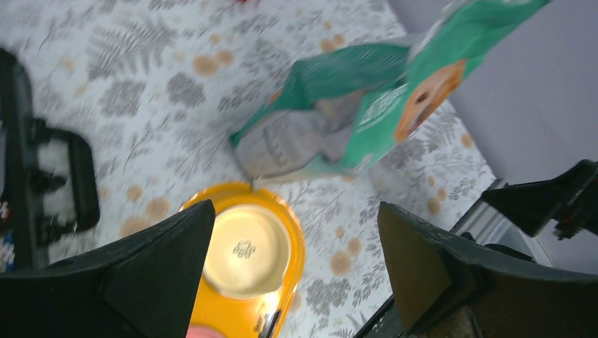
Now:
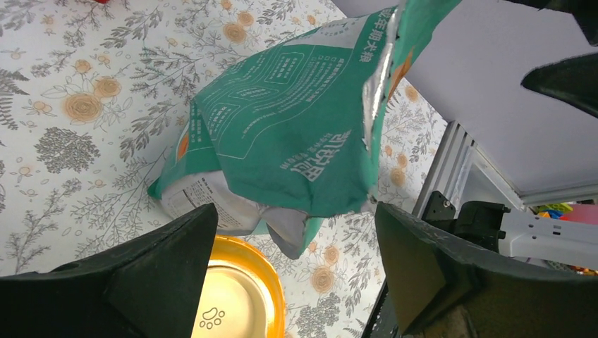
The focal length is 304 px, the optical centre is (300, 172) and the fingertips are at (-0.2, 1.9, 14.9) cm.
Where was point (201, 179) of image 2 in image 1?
[284, 114]
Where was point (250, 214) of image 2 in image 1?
[311, 147]
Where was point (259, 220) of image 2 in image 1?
[316, 155]
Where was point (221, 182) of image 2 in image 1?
[301, 115]
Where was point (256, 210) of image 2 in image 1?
[317, 143]
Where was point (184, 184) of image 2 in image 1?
[268, 121]
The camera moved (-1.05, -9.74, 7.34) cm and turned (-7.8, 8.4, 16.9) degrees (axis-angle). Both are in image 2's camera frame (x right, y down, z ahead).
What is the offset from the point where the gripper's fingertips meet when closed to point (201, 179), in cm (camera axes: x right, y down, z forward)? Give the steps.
In image 1: (284, 114)
Lens distortion: small
Corrected for the turn = (284, 114) rotated by (7.8, -8.4, -16.9) degrees = (214, 83)
Parallax in y = 83 - 179 = -96 px
Pixels from centre = 83 - 172 = -89 px
Depth = (focal length * move down - pixels from centre * move ahead) / parallax = (304 * (-9.74) - (-89) * 7.34) / (-96) = (-2960.96 - (-653.26)) / (-96) = -2307.7 / (-96) = 24.0 cm
Right of the camera = (x - centre x) * depth / focal length = (201 - 300) * 24.0 / 304 = -7.8 cm
Down from the camera = (y - centre y) * depth / focal length = (179 - 172) * 24.0 / 304 = 0.6 cm
Offset = (right, down, depth) - fingertips = (-7.8, 0.6, 24.0) - (-0.2, 1.9, 14.9) = (-7.6, -1.3, 9.1) cm
Is that point where the fingertips would close? no
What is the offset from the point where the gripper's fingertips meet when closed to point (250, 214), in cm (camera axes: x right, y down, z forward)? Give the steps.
In image 1: (311, 147)
Lens distortion: small
Corrected for the turn = (311, 147) rotated by (7.8, -8.4, -16.9) degrees = (252, 109)
Parallax in y = 109 - 214 = -105 px
Pixels from centre = 109 - 172 = -63 px
Depth = (focal length * move down - pixels from centre * move ahead) / parallax = (304 * (-9.74) - (-63) * 7.34) / (-105) = (-2960.96 - (-462.42)) / (-105) = -2498.54 / (-105) = 23.8 cm
Right of the camera = (x - centre x) * depth / focal length = (250 - 300) * 23.8 / 304 = -3.9 cm
Down from the camera = (y - centre y) * depth / focal length = (214 - 172) * 23.8 / 304 = 3.3 cm
Offset = (right, down, depth) - fingertips = (-3.9, 3.3, 23.8) - (-0.2, 1.9, 14.9) = (-3.7, 1.4, 8.9) cm
Is that point where the fingertips would close? no
